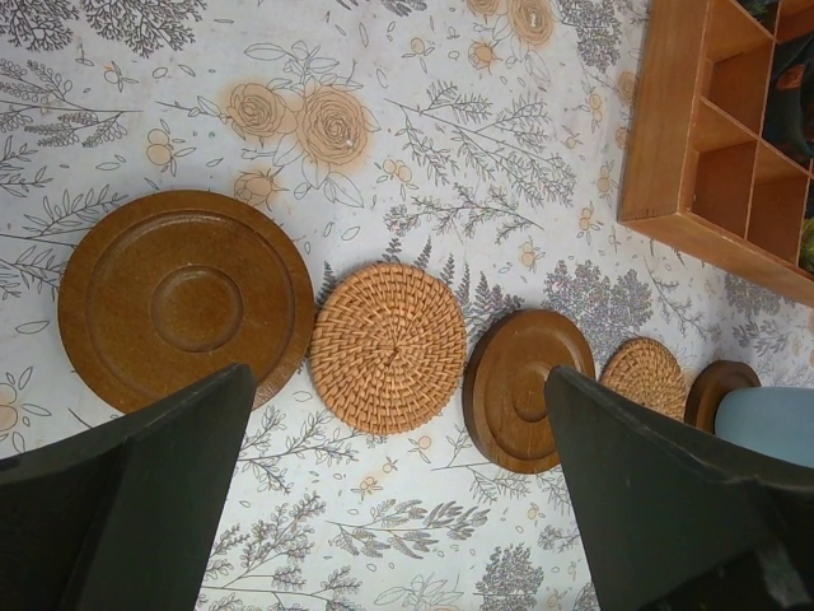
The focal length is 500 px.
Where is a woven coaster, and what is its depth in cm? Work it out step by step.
Pixel: (388, 346)
Edge pixels: (382, 432), (395, 265)
Apparent span = √((395 - 382)² + (432 - 265)²) = 168 px
Real span ≈ 9.4 cm
Distance from the camera = focal length · real span / apparent span = 500 · 9.4 / 168 = 28.0 cm
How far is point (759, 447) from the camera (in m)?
0.40
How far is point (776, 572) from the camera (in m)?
0.06
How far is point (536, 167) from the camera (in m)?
0.34
